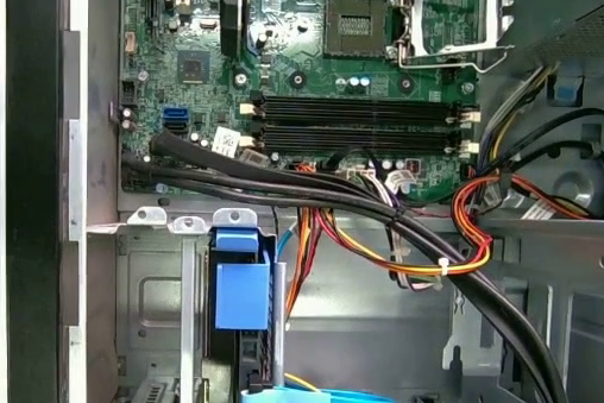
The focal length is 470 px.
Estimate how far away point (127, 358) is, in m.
0.34
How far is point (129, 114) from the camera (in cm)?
31.2
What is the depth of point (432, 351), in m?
0.35
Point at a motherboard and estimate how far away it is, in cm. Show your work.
Pixel: (259, 57)
Edges: (122, 60), (476, 77)
Apparent span = √((476 − 122)² + (77 − 60)²) = 354 px
Real span ≈ 24.3 cm
Distance from the camera = focal length × real span / apparent span = 470 × 24.3 / 354 = 32.3 cm
